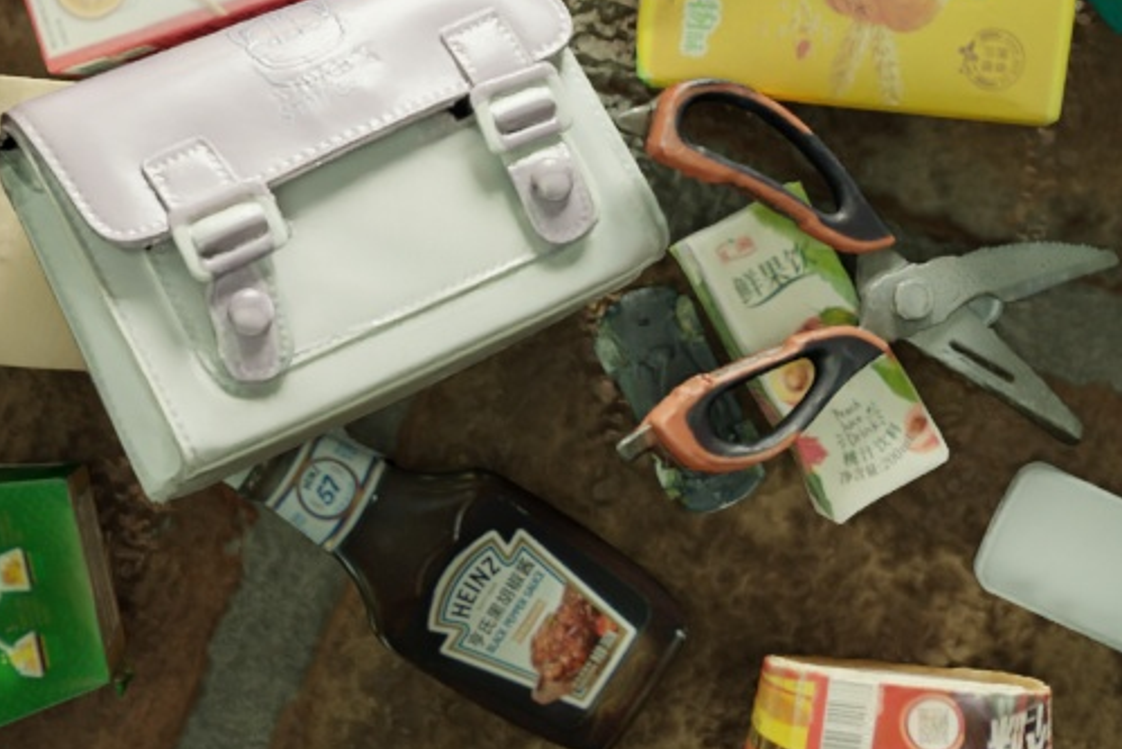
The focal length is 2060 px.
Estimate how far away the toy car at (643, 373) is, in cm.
80.1
